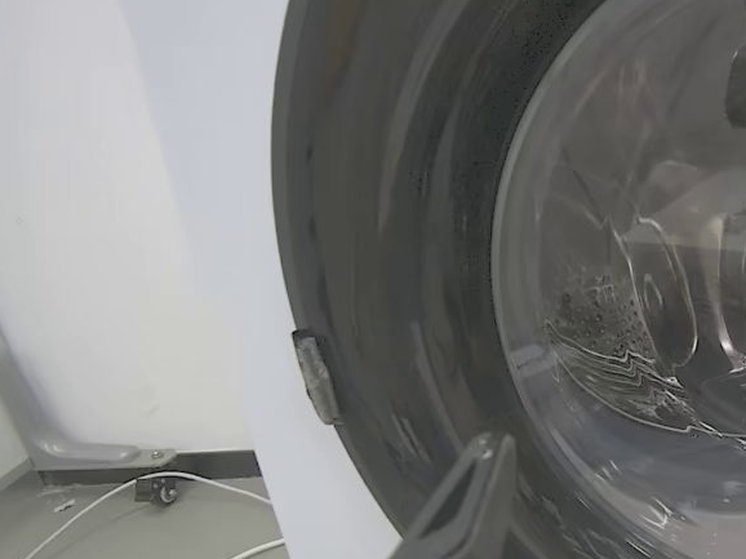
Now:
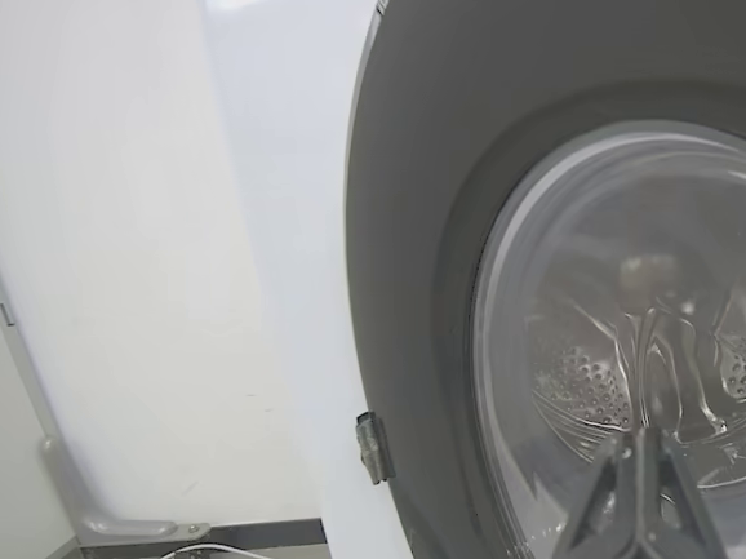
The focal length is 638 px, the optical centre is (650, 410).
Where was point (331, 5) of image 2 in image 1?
out of view
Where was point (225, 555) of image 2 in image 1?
[191, 484]
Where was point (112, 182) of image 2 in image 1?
[49, 54]
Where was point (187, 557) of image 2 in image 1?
[150, 485]
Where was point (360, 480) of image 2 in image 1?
[305, 416]
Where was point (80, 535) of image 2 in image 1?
[35, 457]
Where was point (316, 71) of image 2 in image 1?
out of view
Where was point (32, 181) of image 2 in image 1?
out of view
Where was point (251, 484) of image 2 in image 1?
[218, 409]
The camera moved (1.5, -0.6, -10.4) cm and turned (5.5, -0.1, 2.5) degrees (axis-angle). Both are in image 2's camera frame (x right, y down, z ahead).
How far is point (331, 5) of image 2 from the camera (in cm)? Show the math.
In image 1: out of view, so can't triangulate
Depth by eye ≈ 35.4 cm
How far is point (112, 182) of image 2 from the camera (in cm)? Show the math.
In image 1: (49, 54)
Lens distortion: too large to triangulate
Depth by eye ≈ 87.8 cm
